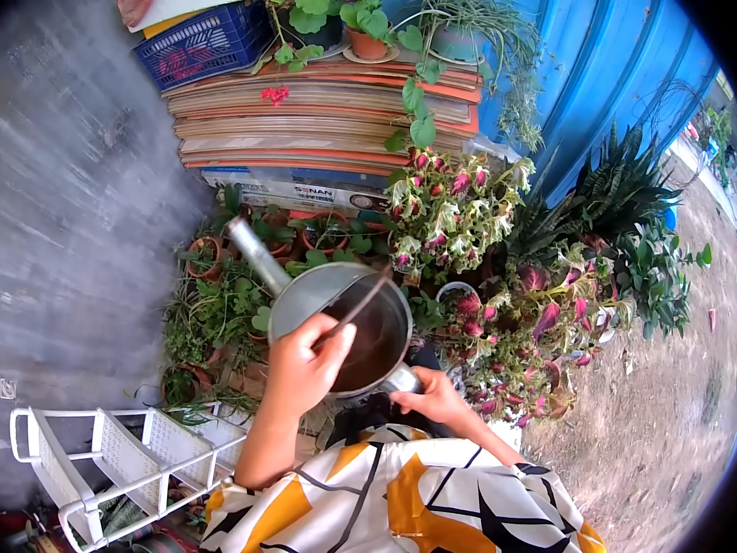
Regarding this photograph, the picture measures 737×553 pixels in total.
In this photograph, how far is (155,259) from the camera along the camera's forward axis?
106.1 cm

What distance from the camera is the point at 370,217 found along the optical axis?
53.79 inches

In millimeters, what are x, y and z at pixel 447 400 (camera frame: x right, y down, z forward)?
(119, 181, 379)

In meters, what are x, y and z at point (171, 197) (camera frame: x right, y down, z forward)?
(-0.946, -0.392, 1.095)

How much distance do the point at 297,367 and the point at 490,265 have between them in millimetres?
1268

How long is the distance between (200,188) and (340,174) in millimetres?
796

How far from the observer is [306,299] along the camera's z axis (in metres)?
0.43

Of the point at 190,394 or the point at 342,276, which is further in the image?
the point at 190,394

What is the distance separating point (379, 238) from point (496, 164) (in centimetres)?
80.2

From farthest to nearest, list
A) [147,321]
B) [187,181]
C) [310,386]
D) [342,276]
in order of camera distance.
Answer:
[187,181], [147,321], [342,276], [310,386]

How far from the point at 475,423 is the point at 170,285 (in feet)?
4.76

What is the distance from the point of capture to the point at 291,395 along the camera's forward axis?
253mm

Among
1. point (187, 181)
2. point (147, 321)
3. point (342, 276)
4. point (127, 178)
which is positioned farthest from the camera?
point (187, 181)

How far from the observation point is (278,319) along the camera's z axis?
0.42 m

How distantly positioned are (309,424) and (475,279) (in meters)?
1.09

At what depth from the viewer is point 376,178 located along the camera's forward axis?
114.9cm

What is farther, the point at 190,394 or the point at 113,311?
the point at 190,394

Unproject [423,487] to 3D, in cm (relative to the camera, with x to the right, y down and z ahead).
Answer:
(7.3, 24.9, 26.4)

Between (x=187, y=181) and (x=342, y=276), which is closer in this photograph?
(x=342, y=276)

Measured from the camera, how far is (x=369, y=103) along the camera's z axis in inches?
30.21

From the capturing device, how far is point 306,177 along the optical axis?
45.77 inches

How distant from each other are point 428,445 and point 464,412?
7.4 cm

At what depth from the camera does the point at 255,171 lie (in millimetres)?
1144
